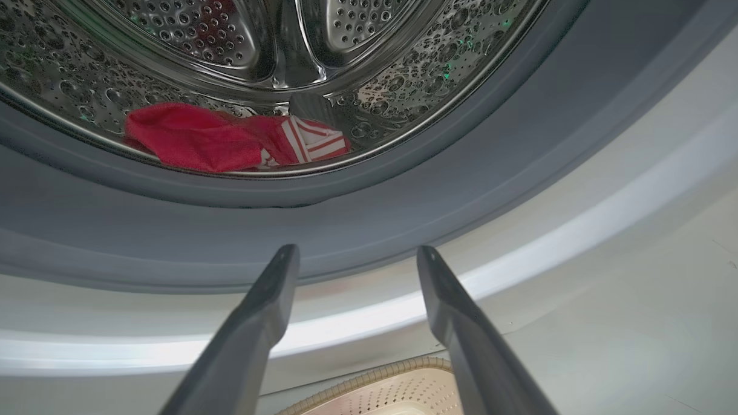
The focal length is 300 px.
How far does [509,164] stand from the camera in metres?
0.136

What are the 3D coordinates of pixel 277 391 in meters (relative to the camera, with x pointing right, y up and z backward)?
(-0.086, -0.174, -0.263)

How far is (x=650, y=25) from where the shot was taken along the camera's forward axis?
0.099 metres

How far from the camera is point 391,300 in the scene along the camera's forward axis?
217 mm

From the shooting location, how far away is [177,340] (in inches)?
6.82

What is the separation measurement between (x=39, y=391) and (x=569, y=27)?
31.8cm

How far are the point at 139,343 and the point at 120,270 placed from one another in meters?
0.078

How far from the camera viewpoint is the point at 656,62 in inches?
3.94

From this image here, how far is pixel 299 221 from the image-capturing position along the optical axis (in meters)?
0.154

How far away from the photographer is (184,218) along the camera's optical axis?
5.56 inches

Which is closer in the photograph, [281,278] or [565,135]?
[281,278]

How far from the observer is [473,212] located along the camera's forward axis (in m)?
0.144

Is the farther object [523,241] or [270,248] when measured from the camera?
[523,241]

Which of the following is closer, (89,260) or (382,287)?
(89,260)

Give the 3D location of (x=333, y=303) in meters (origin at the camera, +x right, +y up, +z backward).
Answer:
(-0.025, -0.069, -0.203)

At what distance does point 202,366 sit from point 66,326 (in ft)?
0.476

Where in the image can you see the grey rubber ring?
(521,132)

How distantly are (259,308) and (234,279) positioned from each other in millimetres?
76
